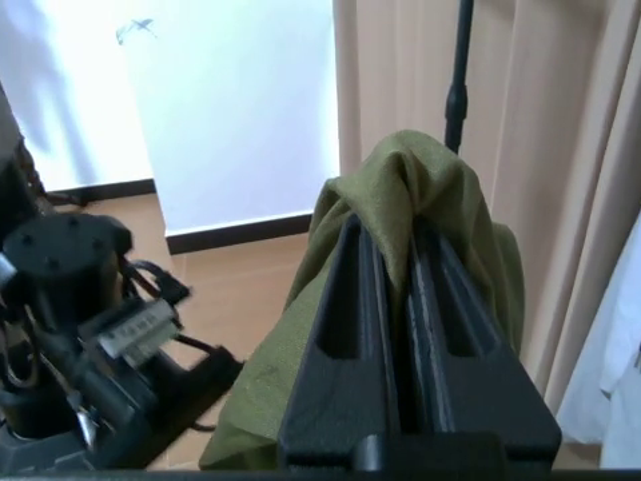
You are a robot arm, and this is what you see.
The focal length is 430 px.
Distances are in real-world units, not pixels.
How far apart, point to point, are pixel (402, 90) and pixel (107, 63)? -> 1.67 meters
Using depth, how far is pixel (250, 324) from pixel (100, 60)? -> 1.46 meters
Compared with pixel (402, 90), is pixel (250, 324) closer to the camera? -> no
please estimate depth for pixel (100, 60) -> 2.08 meters
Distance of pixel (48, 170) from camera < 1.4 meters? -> no
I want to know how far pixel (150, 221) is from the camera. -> 2.30 meters
